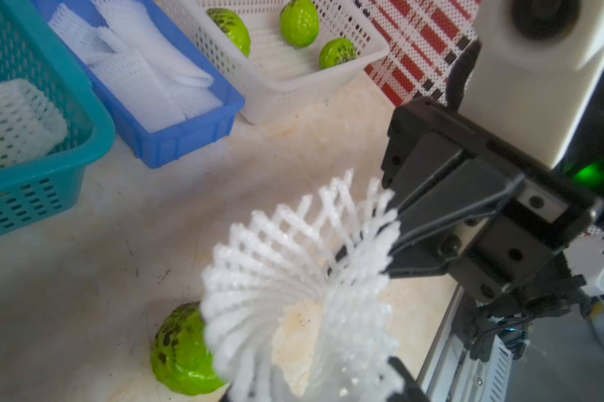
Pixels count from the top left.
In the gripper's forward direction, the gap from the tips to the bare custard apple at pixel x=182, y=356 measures 0.069 m.
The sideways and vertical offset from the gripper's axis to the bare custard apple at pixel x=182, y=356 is 0.101 m left and 0.080 m down.
